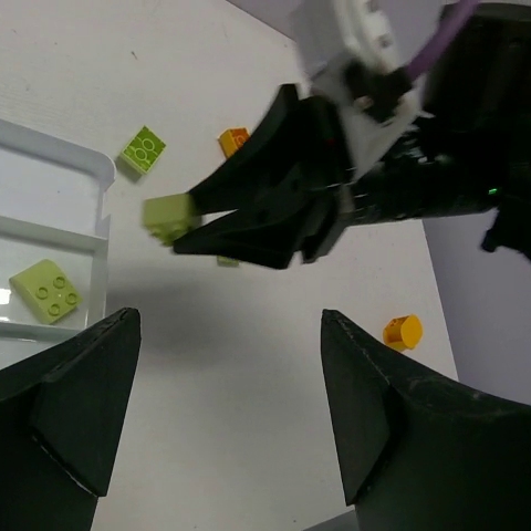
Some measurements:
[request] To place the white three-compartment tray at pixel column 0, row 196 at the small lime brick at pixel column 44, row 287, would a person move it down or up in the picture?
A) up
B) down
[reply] B)
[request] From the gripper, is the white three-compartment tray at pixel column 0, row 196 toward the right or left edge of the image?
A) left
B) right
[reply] A)
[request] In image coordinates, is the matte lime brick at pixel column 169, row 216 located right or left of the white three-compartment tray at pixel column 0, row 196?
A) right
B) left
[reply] A)
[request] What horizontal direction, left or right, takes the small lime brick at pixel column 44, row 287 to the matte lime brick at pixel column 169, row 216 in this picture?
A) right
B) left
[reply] A)
